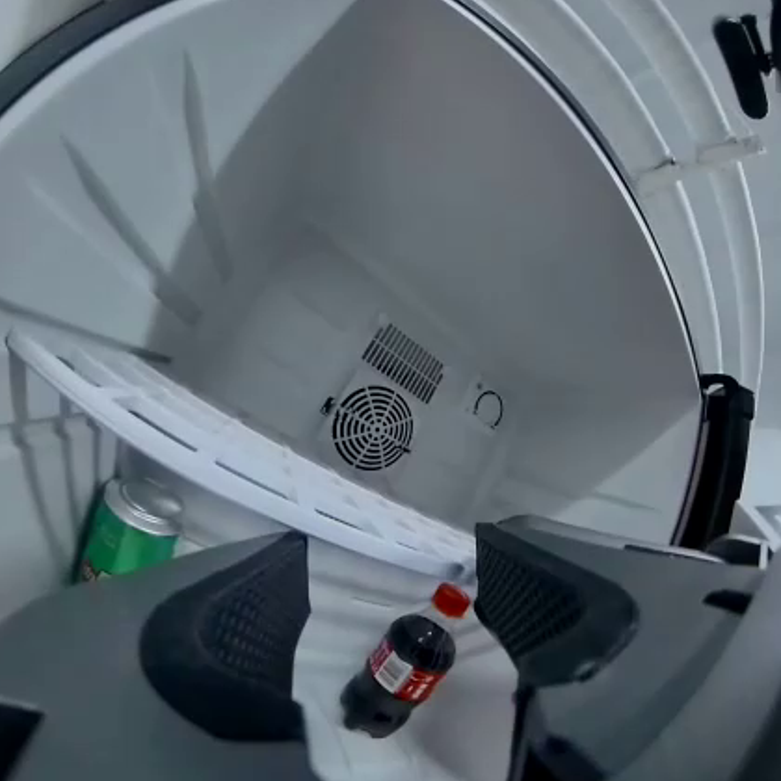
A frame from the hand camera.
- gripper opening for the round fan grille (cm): 7.9
